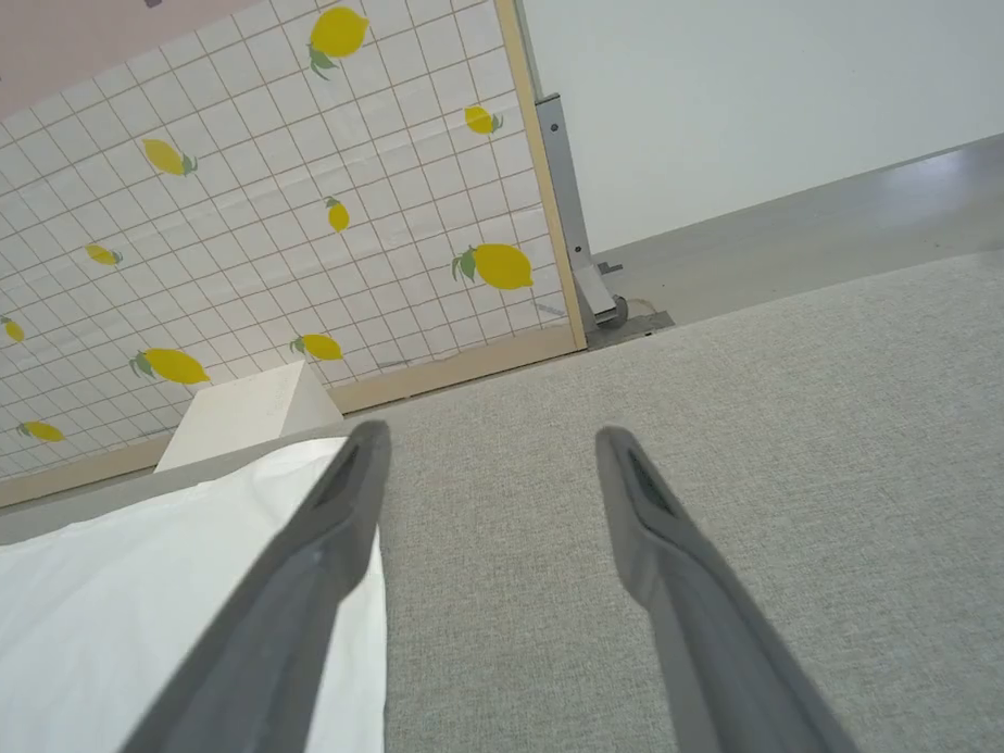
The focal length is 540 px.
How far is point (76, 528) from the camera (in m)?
0.398
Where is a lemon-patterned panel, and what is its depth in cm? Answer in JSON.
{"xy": [268, 216], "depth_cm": 77.5}
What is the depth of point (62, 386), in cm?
95.7
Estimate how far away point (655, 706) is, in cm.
19.5
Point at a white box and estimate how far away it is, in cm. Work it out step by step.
Position in the image: (247, 418)
Opposite edges: (175, 431), (325, 389)
Size in the image = √((325 − 175)² + (431 − 389)²) = 156 px
Physical size ≈ 25.6 cm
Depth = focal length × physical size ÷ size in the image = 540 × 25.6 ÷ 156 = 88.6 cm
